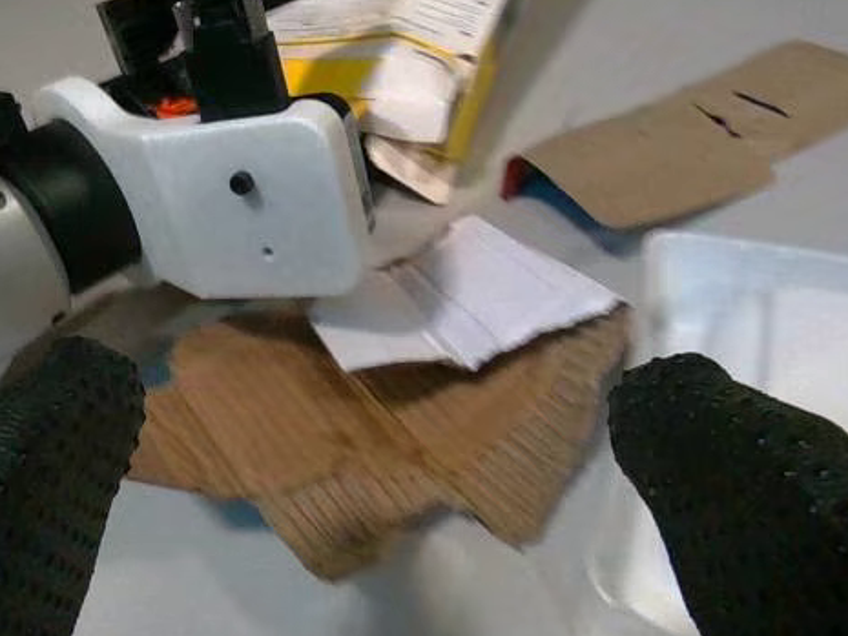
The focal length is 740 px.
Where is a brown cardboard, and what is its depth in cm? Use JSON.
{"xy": [693, 150], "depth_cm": 24.4}
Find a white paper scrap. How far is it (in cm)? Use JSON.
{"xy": [480, 294], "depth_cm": 19.4}
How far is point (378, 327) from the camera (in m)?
0.190
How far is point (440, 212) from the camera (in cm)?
25.4
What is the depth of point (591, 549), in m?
0.157
